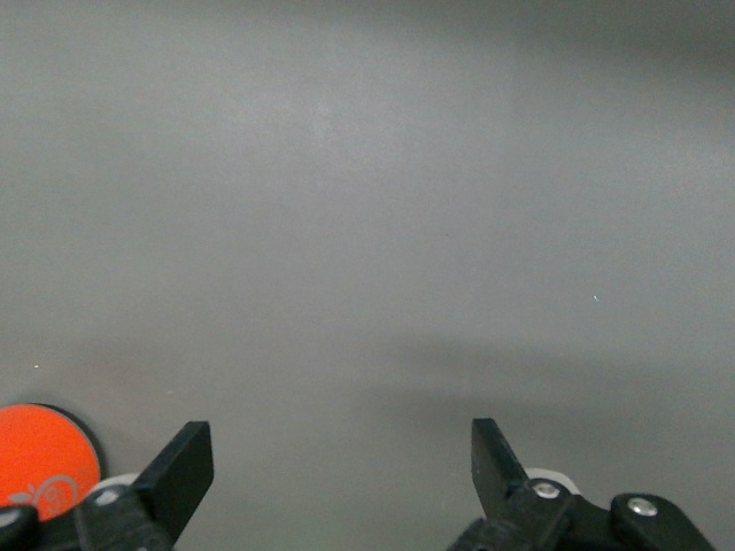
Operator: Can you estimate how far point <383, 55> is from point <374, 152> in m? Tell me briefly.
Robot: Around 0.108 m, point to point.
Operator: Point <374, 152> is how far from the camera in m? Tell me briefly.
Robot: 0.521 m.
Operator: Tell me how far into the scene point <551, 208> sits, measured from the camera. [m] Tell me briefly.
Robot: Roughly 0.515 m.
